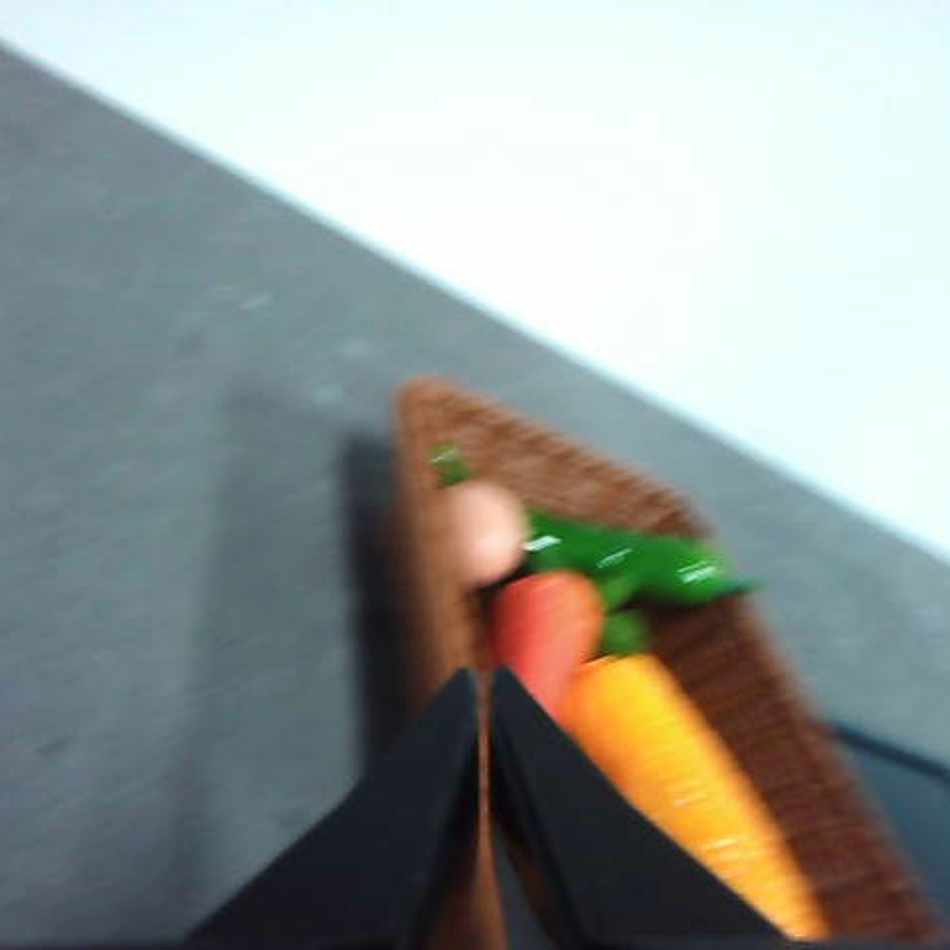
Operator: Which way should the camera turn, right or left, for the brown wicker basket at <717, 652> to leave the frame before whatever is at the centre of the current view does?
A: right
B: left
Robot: B
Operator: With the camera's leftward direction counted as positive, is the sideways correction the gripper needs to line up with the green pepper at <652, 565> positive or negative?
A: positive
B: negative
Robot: B
